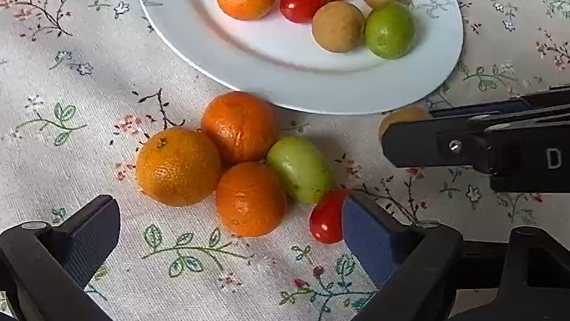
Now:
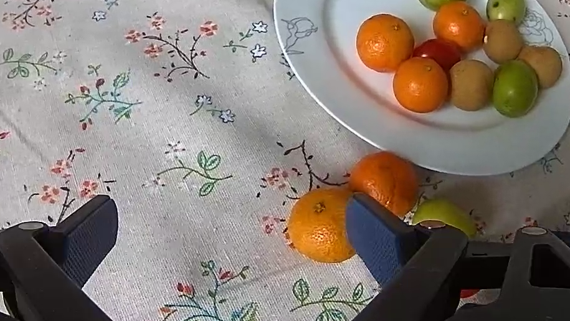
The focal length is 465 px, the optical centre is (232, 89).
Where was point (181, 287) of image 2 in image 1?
hidden
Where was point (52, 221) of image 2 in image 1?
out of view
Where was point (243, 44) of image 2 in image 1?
[107, 3]
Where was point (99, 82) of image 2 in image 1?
out of view
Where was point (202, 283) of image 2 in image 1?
hidden
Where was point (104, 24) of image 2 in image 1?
out of view
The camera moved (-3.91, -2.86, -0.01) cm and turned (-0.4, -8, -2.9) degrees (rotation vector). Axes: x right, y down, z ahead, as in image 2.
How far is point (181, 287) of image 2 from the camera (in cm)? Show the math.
Same point in image 1: hidden, so can't triangulate
Depth ≈ 18.4 cm
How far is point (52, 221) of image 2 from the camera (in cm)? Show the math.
Same point in image 1: out of view, so can't triangulate
Depth ≈ 20.1 cm
